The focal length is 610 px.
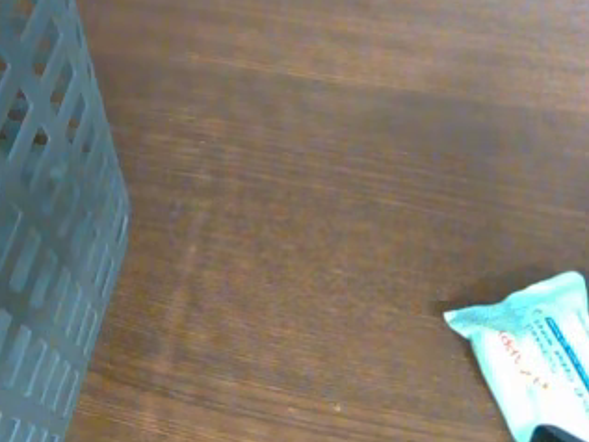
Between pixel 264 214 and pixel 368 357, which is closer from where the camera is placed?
pixel 368 357

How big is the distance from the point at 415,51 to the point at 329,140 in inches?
4.33

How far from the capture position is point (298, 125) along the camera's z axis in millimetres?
478

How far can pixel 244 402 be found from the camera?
0.378 meters

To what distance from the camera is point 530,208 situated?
43.7cm

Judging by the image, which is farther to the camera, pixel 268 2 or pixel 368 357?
pixel 268 2

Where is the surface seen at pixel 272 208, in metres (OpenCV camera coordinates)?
(-0.017, -0.009, 0.443)

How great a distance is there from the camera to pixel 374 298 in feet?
1.343

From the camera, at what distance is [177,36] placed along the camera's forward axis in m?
0.526

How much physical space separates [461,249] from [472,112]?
11.6 cm

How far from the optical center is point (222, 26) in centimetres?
52.9

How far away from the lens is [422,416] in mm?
372

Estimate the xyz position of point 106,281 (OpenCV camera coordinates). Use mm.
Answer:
(-127, 41, 396)

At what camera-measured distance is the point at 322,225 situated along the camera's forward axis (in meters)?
0.436

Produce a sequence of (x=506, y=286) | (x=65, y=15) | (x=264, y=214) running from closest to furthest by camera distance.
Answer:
1. (x=65, y=15)
2. (x=506, y=286)
3. (x=264, y=214)

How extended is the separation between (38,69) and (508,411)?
12.32 inches

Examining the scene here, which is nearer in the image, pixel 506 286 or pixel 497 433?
pixel 497 433

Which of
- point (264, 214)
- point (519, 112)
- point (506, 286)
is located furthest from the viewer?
point (519, 112)

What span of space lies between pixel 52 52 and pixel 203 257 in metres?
0.208

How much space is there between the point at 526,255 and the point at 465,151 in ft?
0.294

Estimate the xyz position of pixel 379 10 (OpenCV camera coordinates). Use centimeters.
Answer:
(7.1, -17.8, 53.0)

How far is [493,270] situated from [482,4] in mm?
241

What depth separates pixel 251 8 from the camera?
1.762 feet
